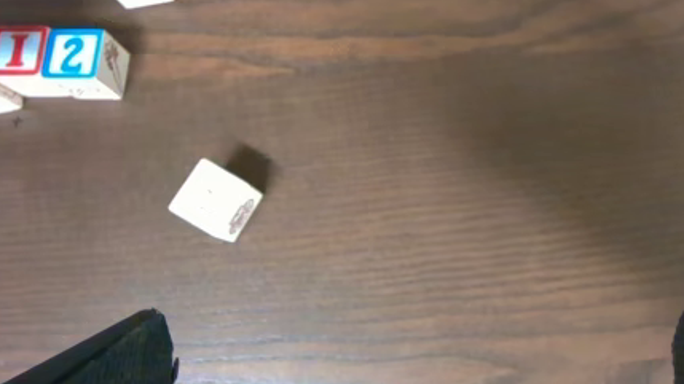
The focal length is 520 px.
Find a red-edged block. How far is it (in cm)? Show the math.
Pixel: (13, 64)
Opposite edges: (27, 26), (27, 96)
Size in pixels = 96 − 26 = 70 px
Real size ≈ 3.9 cm
Distance from the camera = focal length × real size / size in pixels = 520 × 3.9 / 70 = 29.0 cm
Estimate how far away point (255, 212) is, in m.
0.29
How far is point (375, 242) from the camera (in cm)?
28.3
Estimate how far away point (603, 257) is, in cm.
28.4
